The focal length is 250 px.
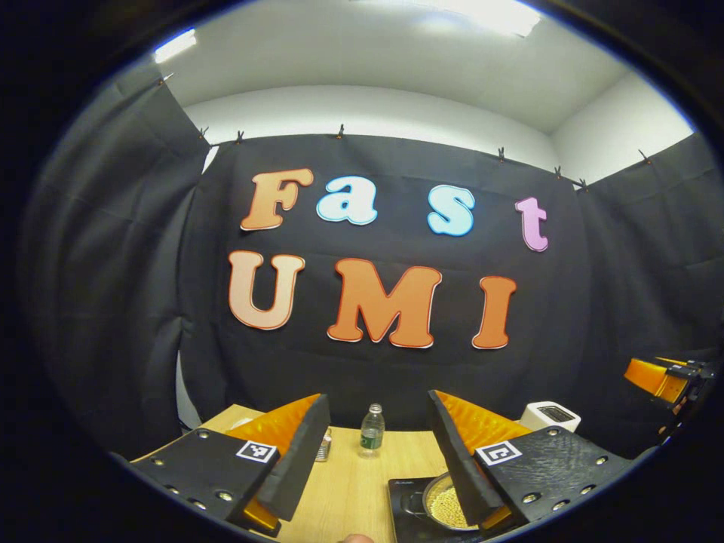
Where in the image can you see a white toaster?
(550, 415)

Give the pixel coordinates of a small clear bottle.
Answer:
(372,430)

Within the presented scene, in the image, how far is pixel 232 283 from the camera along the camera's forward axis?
2.595ft

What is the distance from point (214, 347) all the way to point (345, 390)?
0.566 meters

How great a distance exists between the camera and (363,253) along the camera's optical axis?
0.789m

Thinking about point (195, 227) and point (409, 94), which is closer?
point (195, 227)

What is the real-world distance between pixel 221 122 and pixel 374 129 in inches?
34.55

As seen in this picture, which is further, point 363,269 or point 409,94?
point 409,94

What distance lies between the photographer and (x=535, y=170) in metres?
0.794

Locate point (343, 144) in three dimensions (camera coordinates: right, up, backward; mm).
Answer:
(-84, 597, -871)

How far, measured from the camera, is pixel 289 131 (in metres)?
0.983

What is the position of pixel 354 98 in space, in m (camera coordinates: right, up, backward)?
(-0.067, 1.134, -1.051)

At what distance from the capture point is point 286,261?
2.595 feet

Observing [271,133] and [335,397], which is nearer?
[335,397]

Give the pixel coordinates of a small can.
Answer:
(323, 445)

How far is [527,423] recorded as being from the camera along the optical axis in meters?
0.463

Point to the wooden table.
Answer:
(348,483)

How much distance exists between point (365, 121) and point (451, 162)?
21.79 inches

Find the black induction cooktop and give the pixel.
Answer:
[399,486]

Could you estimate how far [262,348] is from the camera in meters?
0.761

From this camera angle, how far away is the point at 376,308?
0.753m

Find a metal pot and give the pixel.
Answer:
(448,504)

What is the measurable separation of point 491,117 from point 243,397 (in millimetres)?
2000
